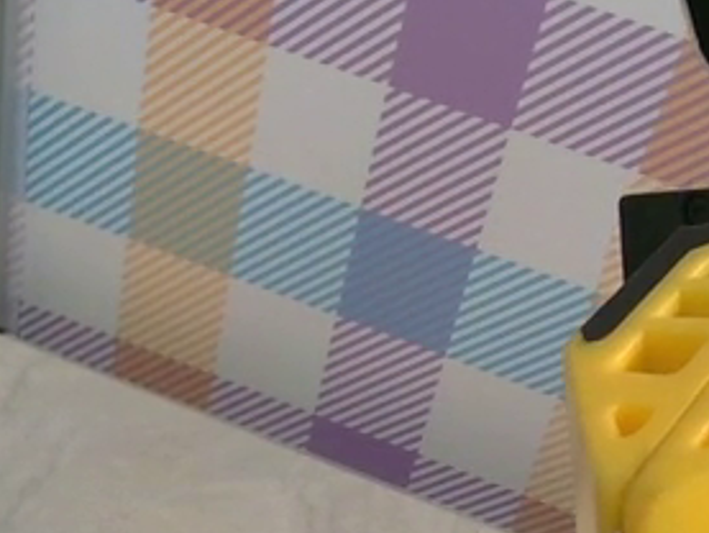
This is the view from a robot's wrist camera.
What's the z-distance of point (236, 231) from the camera? Answer: 0.772 meters
Which one is deeper in the image, point (415, 47) or point (677, 334)? Answer: point (415, 47)
Point (241, 380) closer than point (605, 213)? Reply YES or NO. Answer: NO
Say the depth of point (124, 114). Answer: 0.773 meters
How far does point (669, 521) lie from the point of view of this shot? Answer: 0.095 meters
